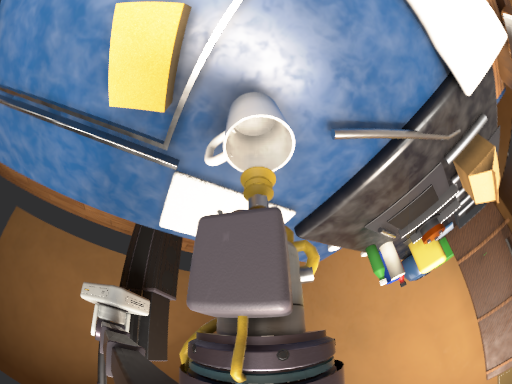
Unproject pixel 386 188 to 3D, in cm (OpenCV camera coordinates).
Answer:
(27.4, -0.7, 34.8)

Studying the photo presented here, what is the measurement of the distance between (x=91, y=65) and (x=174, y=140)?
179 mm

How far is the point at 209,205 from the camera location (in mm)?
366

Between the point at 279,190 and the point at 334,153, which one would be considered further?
the point at 279,190

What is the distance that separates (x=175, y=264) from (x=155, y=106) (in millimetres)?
1095

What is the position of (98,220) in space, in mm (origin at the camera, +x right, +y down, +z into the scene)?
(-1921, 348, 1824)

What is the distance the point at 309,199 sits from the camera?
0.397 metres

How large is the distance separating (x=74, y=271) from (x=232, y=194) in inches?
125.34

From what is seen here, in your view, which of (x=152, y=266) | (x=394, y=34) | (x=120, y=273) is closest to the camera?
(x=394, y=34)

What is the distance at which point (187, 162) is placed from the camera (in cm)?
30.3

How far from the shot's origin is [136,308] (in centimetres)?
65.5

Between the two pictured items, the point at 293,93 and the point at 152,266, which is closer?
the point at 293,93

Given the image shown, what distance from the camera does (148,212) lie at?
0.387 meters

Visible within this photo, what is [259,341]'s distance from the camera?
0.049 m

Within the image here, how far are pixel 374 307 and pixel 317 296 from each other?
64.1 centimetres

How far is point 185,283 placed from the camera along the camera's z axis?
278.9 cm

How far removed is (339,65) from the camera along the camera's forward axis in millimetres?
204

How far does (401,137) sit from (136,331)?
48.17 inches

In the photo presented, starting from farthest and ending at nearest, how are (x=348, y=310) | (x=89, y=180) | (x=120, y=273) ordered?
(x=120, y=273) → (x=348, y=310) → (x=89, y=180)

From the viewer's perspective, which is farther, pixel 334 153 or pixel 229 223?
pixel 334 153

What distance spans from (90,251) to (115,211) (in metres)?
2.951

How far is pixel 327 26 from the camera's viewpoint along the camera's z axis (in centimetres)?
16.5

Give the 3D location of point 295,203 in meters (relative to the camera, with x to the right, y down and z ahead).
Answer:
(0.083, 0.024, 0.402)
